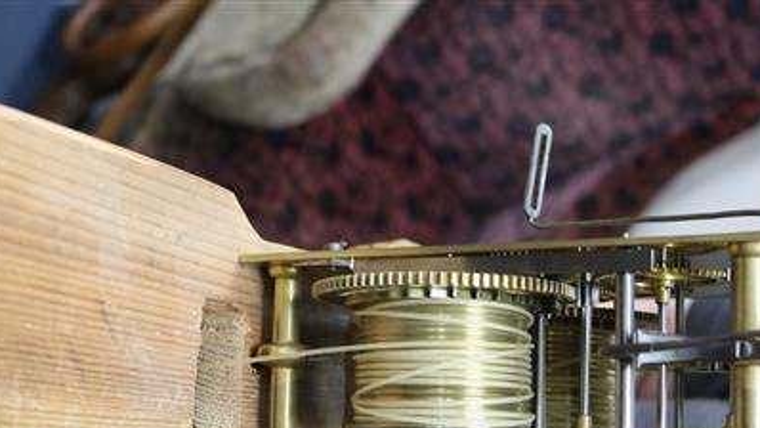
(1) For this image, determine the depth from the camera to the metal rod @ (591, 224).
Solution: 56.1cm
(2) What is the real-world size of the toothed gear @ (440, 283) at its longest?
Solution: 7.5cm
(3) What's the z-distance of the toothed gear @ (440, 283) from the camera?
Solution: 51.8cm
